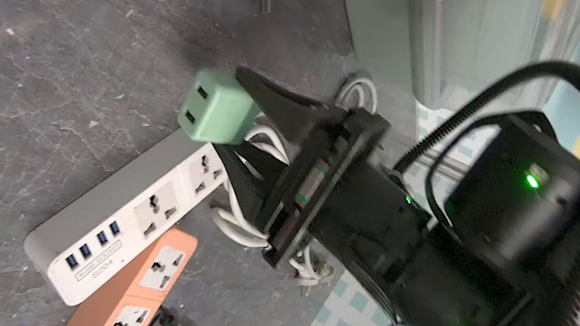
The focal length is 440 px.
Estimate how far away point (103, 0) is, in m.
0.265
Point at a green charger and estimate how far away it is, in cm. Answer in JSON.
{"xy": [217, 116], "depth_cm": 28.7}
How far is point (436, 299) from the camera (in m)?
0.236
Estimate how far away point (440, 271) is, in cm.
23.8
